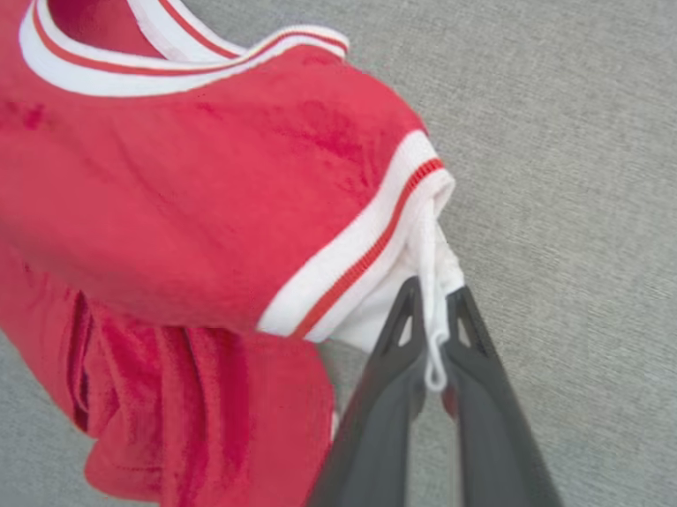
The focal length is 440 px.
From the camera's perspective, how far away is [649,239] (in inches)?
6.64

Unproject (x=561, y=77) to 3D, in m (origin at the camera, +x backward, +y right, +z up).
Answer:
(-0.184, 0.102, 0.082)

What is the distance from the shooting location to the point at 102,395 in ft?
0.609

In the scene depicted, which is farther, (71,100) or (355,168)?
(71,100)

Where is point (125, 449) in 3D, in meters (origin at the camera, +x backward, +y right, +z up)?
(-0.180, -0.080, -0.075)

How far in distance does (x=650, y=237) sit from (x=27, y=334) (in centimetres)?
27.3

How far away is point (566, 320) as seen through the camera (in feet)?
0.567

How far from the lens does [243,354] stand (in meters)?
0.188

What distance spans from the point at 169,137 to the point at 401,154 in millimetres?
75

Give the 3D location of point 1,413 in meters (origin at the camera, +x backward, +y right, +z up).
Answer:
(-0.234, -0.161, -0.077)

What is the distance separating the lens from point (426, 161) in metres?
0.100

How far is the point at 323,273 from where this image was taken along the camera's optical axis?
0.113m

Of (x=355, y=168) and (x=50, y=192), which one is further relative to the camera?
(x=50, y=192)

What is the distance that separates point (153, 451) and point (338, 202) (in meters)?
0.134

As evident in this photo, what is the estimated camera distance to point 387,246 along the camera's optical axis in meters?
0.109

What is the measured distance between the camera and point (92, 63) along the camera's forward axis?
17.1cm

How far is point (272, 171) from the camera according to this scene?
0.125m

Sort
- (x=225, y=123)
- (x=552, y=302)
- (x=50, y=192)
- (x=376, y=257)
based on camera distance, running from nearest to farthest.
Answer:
(x=376, y=257) < (x=225, y=123) < (x=50, y=192) < (x=552, y=302)

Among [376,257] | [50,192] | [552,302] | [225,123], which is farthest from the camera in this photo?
[552,302]

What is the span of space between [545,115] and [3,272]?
0.249 meters

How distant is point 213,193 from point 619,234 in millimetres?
162

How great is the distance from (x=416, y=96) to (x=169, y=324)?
0.451 ft

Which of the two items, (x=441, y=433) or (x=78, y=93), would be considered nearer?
(x=78, y=93)
